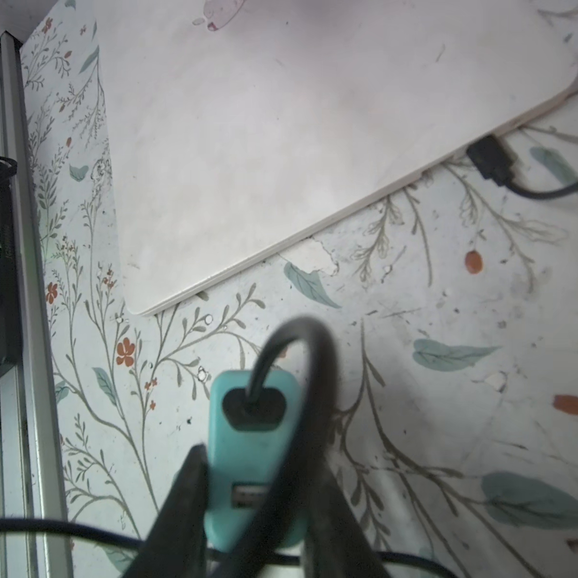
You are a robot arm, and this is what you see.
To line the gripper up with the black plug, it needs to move 3 in right.
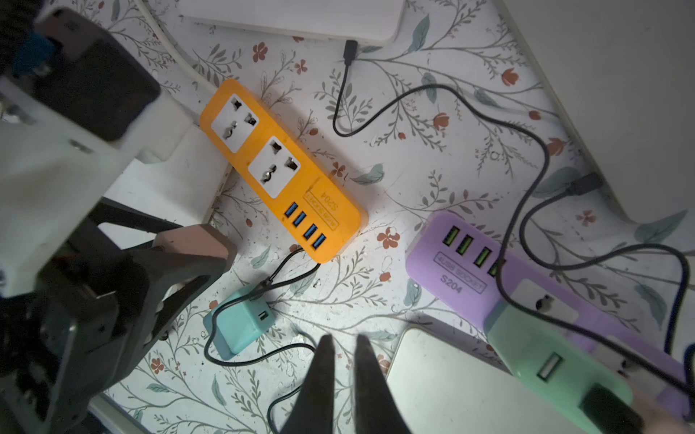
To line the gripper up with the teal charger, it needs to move 3 in left.
